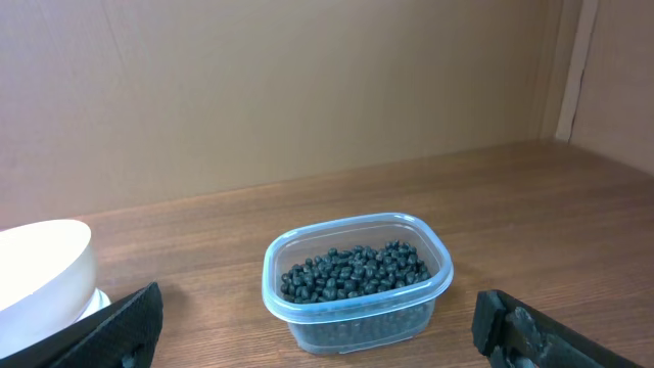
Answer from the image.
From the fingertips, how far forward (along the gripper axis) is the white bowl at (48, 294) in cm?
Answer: 13.3 centimetres
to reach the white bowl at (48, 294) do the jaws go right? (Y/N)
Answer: N
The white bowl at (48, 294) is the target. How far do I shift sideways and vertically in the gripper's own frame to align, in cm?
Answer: left 22.6 centimetres, then down 12.3 centimetres
